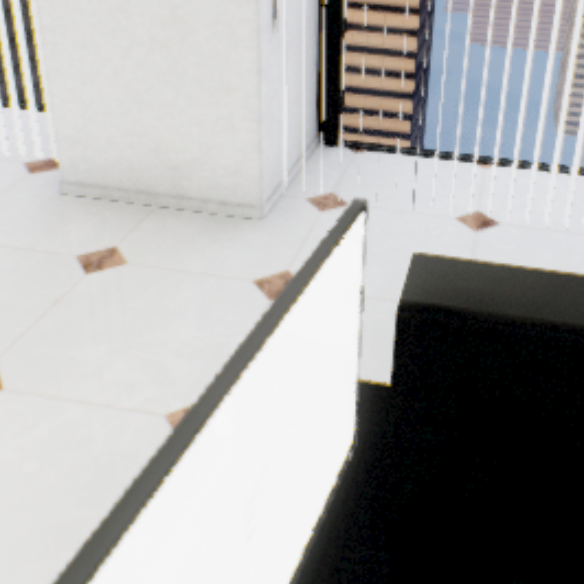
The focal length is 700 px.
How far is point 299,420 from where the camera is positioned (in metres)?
0.70

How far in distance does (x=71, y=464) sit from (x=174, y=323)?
65cm

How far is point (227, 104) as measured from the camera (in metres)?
3.09

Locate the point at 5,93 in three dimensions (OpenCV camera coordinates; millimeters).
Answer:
(-30172, -22093, 80004)

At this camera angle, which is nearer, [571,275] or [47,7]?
[571,275]

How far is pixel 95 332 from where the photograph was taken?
270 centimetres

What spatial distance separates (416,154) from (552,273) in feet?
10.3

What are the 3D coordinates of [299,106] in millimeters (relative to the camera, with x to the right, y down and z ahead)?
(50, -984, 3635)

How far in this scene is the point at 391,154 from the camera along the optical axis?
398 centimetres

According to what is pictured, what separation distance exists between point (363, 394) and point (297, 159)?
2.64m

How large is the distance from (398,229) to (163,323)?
3.77 feet

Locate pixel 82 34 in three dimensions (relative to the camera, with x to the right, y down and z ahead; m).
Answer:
(-0.89, -1.14, 3.11)

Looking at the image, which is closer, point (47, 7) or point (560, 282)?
point (560, 282)

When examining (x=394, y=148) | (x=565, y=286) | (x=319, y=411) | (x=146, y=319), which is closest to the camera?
(x=319, y=411)

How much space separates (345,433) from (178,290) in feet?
6.84

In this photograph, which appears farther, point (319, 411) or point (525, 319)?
point (525, 319)

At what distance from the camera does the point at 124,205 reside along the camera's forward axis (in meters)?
3.50

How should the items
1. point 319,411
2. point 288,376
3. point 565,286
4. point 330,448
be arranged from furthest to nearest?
1. point 565,286
2. point 330,448
3. point 319,411
4. point 288,376

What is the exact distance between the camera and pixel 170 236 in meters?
3.25

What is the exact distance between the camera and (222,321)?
107 inches

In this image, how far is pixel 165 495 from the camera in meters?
0.47

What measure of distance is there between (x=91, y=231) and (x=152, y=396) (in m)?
1.14

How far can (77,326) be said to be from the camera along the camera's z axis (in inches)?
108
